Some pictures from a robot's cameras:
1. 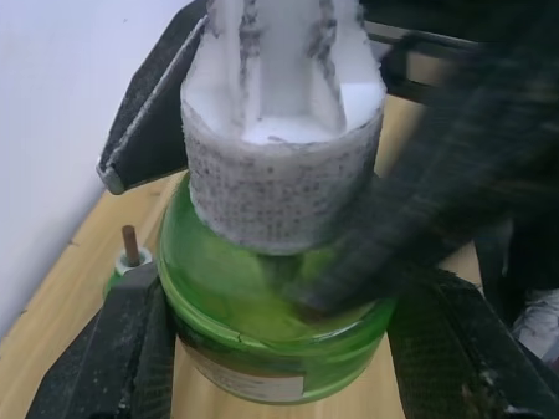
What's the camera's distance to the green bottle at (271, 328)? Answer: Somewhere near 74 mm.
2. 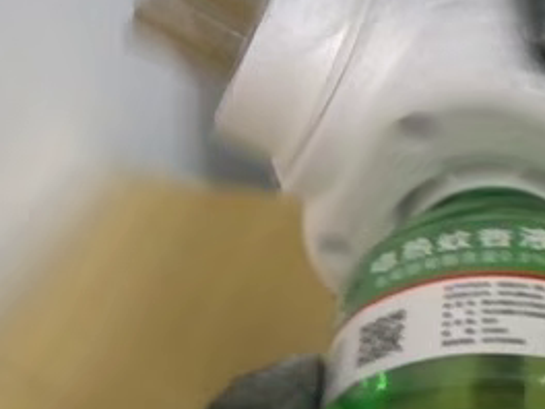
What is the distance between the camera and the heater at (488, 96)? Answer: That's 99 mm.
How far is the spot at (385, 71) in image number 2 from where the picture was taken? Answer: 110 mm, roughly.
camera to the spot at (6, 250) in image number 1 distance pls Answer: 297 mm from the camera.
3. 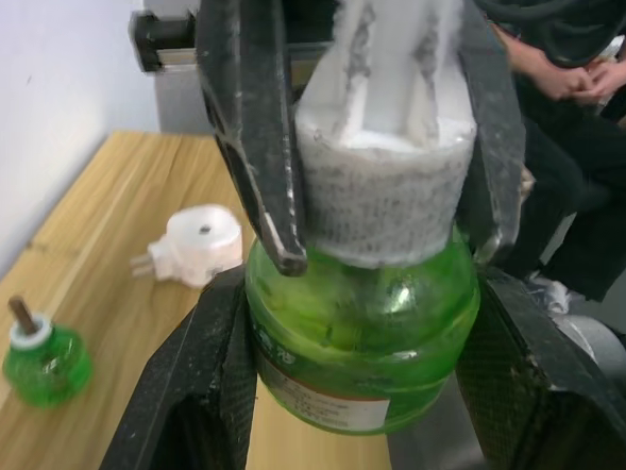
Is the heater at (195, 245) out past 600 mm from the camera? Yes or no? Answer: no
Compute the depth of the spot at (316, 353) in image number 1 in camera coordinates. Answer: 75 mm from the camera.
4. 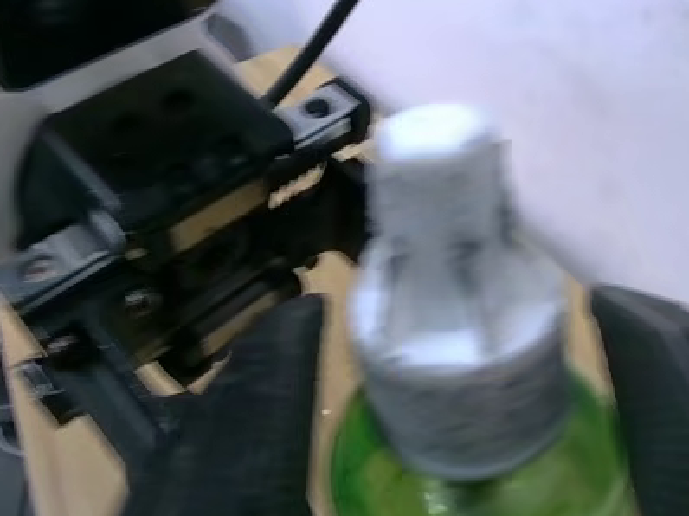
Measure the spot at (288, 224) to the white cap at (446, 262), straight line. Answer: Around 74 mm, point to point.
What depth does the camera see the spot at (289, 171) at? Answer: That's 140 mm.
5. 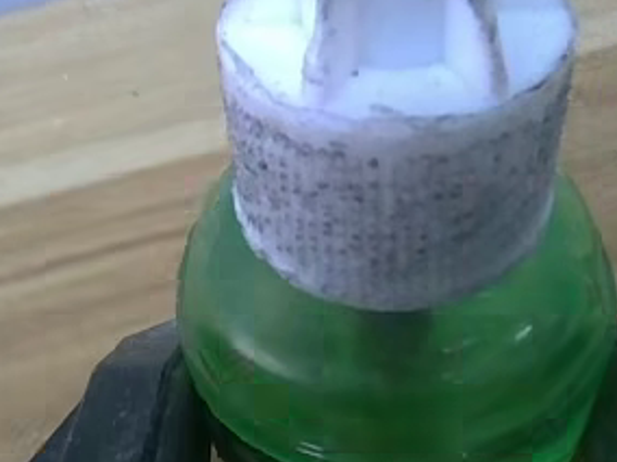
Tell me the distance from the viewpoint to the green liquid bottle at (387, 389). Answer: About 68 mm from the camera.
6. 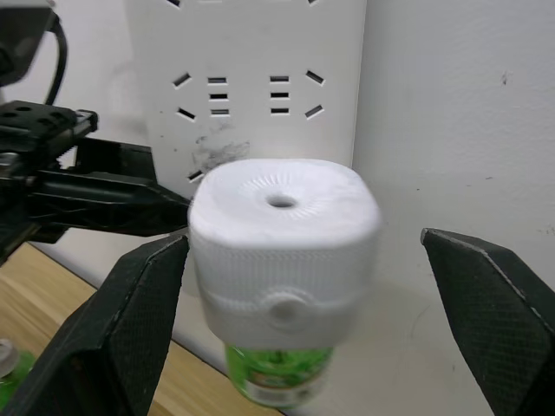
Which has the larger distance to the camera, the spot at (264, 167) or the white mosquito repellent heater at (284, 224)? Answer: The spot at (264, 167) is the farther one.
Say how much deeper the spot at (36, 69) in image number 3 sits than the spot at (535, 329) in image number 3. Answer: That's about 300 mm.
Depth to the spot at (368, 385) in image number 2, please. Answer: Around 81 mm.
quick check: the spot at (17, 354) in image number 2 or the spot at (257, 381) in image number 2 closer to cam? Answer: The spot at (257, 381) in image number 2 is the nearer one.
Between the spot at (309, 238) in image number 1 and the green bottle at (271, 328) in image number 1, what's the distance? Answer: 17 mm
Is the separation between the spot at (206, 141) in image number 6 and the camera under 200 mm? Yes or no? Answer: yes
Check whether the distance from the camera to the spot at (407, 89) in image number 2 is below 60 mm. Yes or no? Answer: no
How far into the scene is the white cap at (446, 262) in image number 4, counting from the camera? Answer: I'd say 84 mm.
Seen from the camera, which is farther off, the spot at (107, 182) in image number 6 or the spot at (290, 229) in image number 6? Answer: The spot at (107, 182) in image number 6, I'd say.
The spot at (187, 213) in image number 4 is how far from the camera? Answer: 123 mm or so.
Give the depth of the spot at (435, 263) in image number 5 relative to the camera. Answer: Close to 58 mm.
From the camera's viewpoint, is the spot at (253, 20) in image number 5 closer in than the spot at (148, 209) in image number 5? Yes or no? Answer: yes
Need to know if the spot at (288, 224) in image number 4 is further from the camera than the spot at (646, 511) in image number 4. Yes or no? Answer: yes
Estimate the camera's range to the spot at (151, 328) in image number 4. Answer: Maybe 137 mm.
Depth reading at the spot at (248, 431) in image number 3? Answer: 71 mm.
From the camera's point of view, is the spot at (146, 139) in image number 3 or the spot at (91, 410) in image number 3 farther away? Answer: The spot at (146, 139) in image number 3 is deeper.
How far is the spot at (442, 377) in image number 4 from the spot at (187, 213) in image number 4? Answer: About 60 mm apart.
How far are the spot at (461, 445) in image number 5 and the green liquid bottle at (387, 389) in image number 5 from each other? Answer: roughly 9 mm
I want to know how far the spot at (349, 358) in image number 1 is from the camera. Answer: The camera is 76 mm from the spot at (349, 358) in image number 1.
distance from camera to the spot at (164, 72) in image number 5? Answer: It's roughly 162 mm from the lens.
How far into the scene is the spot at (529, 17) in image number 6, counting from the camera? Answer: Its depth is about 127 mm.
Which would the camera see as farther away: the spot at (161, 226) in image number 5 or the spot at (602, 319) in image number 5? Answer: The spot at (161, 226) in image number 5 is deeper.
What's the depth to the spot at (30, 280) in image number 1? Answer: I'd estimate 324 mm.
